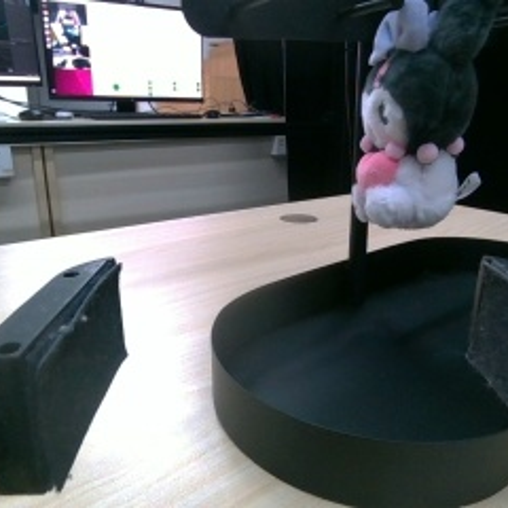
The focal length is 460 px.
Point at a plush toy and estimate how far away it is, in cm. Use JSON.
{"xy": [418, 98], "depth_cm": 21.8}
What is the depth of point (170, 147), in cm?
147.8
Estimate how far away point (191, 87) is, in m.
1.744
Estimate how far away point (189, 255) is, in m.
0.436
